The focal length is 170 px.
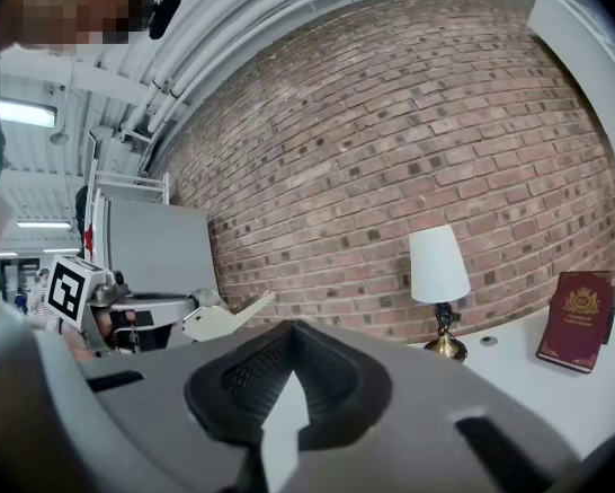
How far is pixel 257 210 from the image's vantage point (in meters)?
0.78

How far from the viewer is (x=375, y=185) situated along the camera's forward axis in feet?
1.83

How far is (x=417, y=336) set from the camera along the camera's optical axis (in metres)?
0.52

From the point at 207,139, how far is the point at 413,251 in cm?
135.8

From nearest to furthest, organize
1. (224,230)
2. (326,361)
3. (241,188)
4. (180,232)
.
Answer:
1. (326,361)
2. (180,232)
3. (241,188)
4. (224,230)

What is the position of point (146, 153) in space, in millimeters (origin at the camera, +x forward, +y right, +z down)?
(1227, -1722, -989)

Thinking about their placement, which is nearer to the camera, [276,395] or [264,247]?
[276,395]

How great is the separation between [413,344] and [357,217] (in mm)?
498

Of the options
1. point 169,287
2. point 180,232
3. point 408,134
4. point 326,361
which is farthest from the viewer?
point 180,232

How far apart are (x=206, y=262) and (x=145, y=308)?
750 millimetres

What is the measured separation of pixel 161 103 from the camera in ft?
2.82

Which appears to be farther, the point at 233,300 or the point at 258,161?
the point at 233,300

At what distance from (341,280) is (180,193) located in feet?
4.46

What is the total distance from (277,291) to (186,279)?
1.446 ft

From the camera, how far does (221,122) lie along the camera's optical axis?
0.89m

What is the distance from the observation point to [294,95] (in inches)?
25.93

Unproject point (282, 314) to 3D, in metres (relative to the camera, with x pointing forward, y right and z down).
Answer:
(0.749, -0.113, 0.312)

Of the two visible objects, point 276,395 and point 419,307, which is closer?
point 276,395

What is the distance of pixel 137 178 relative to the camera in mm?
883

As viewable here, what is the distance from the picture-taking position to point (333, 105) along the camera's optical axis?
58.8 cm

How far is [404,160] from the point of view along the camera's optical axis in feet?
1.67

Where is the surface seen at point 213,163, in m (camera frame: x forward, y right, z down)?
(0.923, -0.600, -0.536)

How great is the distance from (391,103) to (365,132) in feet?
0.55
